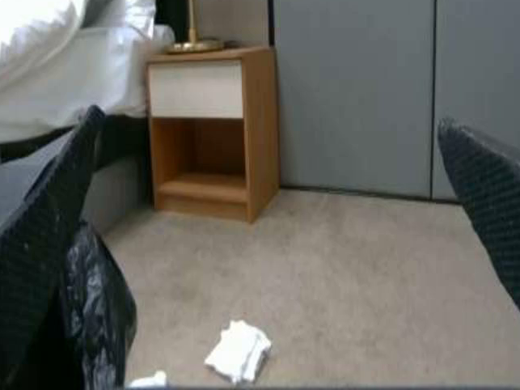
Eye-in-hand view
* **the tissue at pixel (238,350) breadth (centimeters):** 9.8
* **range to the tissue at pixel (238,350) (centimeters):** 74.8
